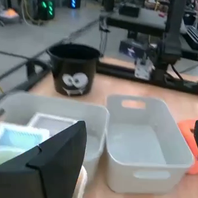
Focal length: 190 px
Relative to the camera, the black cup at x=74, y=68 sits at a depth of 49.1 cm.
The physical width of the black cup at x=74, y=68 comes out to 12.0 cm.
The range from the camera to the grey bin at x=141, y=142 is 43.1 cm.
